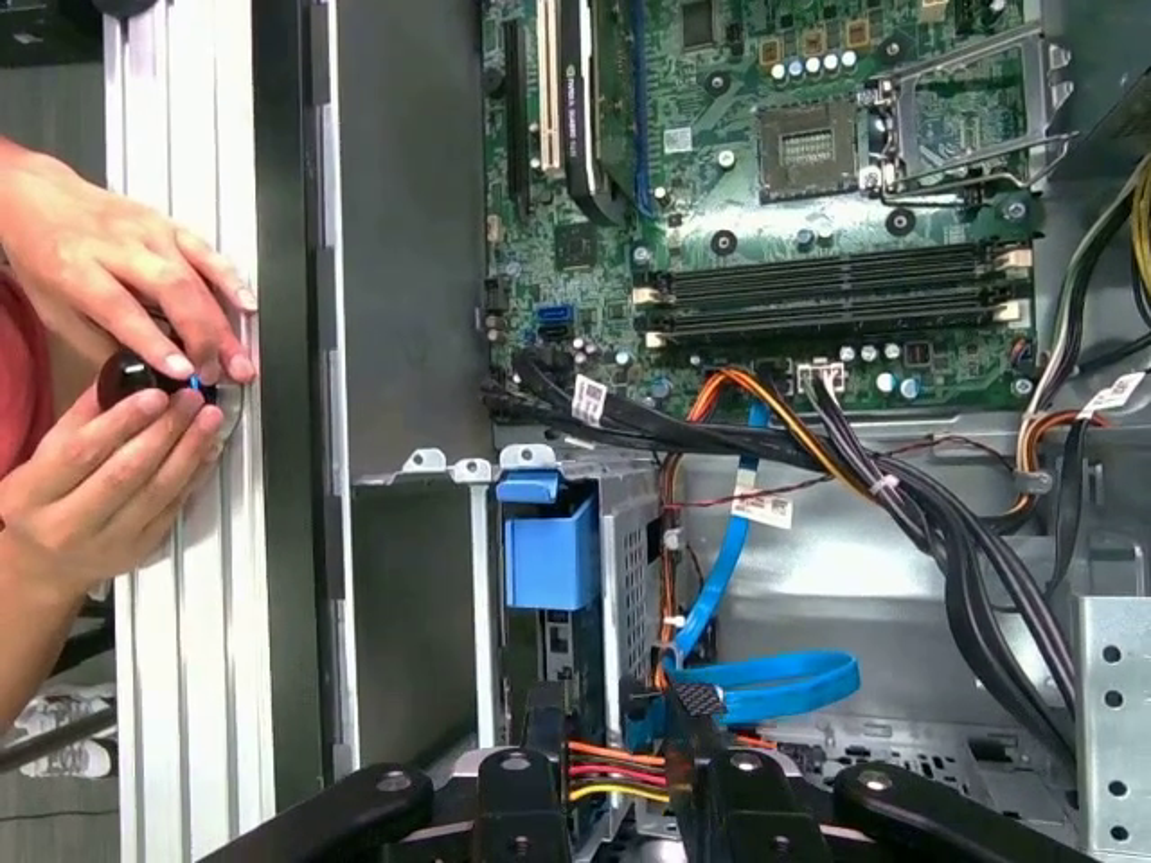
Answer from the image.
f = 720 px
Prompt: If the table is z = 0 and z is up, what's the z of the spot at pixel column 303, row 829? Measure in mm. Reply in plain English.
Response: Relative to the table, the height of the spot at pixel column 303, row 829 is 277 mm.

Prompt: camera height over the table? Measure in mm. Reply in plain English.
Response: The lens's height over the table is 354 mm.

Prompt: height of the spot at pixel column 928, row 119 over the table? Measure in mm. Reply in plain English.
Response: Relative to the table, the height of the spot at pixel column 928, row 119 is 19 mm.

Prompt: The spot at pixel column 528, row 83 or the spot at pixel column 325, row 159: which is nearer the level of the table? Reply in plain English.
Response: The one that's lower is the spot at pixel column 528, row 83.

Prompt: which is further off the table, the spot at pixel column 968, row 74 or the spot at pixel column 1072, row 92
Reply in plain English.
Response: The one that's higher is the spot at pixel column 1072, row 92.

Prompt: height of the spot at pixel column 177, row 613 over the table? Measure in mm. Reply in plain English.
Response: The spot at pixel column 177, row 613 is 0 mm above the table.

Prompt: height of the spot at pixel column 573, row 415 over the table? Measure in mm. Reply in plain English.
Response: Measured up from the table, the spot at pixel column 573, row 415 is at 82 mm.

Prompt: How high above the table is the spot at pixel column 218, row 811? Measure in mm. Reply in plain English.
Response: Relative to the table, the height of the spot at pixel column 218, row 811 is 0 mm.

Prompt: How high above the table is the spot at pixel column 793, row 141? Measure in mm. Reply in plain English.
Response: Relative to the table, the height of the spot at pixel column 793, row 141 is 19 mm.

